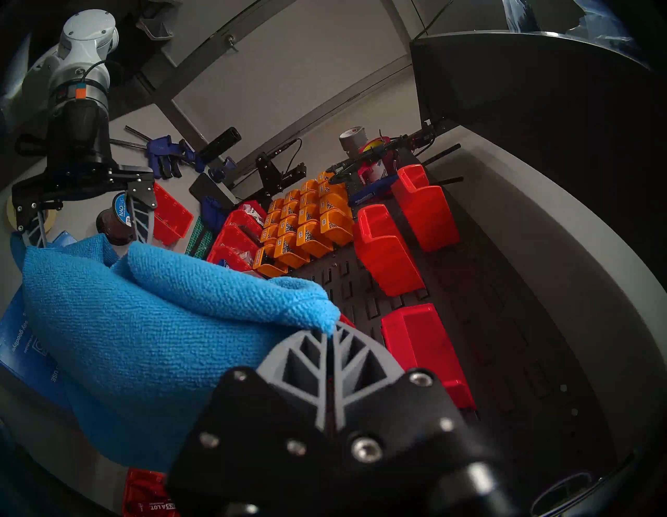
* **measured depth of point (220,329):** 11.1 centimetres
* **camera depth of point (520,246):** 53.5 centimetres
* **d(point (505,81), point (529,204)):** 32.1 centimetres
* **distance camera to point (165,151):** 75.8 centimetres
* **point (529,204) or point (405,34) in front:** point (529,204)
* **more distant: point (505,81) or point (518,392):** point (505,81)
* **dist point (405,34) to point (165,151):** 219.6 centimetres
* **Euclidean distance point (220,329) to point (520,246):** 64.9 centimetres
